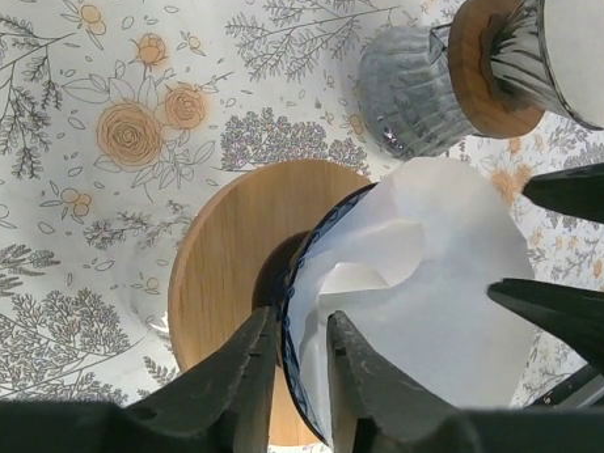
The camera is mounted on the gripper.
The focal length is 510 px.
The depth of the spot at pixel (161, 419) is 2.7 inches.
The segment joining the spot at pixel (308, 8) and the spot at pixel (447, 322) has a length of 11.9 inches.
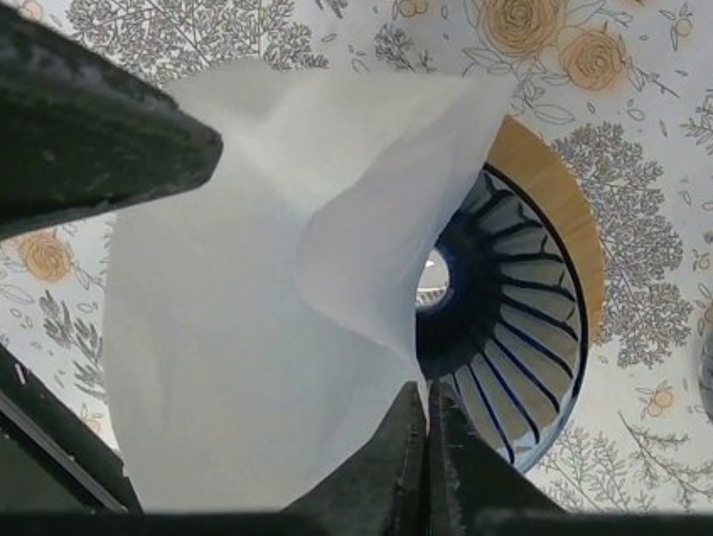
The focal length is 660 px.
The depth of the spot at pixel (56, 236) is 15.1 inches.
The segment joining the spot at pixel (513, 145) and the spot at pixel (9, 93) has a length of 5.7 inches.
